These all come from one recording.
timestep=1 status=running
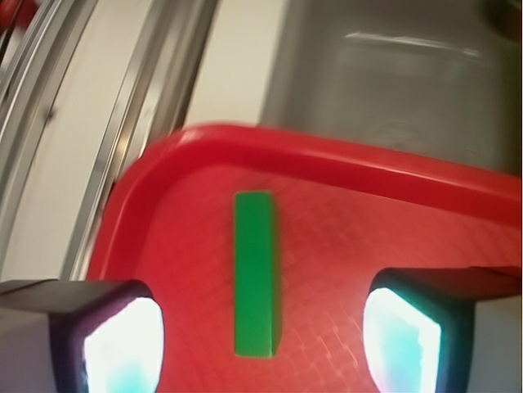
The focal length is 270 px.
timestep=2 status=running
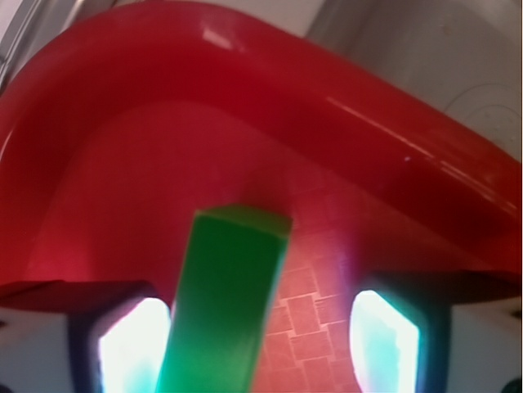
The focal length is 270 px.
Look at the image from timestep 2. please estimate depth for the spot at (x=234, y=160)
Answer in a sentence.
The estimated depth of the spot at (x=234, y=160) from the camera is 11.1 centimetres.
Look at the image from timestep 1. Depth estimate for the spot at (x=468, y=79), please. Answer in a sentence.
The spot at (x=468, y=79) is at a depth of 18.1 centimetres.
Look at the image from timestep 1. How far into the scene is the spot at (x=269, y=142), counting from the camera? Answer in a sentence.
Along the camera's viewing axis, the spot at (x=269, y=142) is 16.9 centimetres out.
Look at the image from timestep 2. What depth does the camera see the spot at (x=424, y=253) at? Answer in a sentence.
From the lens, the spot at (x=424, y=253) is about 10.3 centimetres away.
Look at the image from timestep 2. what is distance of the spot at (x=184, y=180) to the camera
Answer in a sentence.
From where the picture was taken, the spot at (x=184, y=180) is about 11.5 centimetres away.
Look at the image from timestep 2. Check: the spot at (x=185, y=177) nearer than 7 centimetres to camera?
no
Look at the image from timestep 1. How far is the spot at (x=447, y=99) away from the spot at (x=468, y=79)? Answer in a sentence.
The distance separating the spot at (x=447, y=99) and the spot at (x=468, y=79) is roughly 2.6 centimetres.
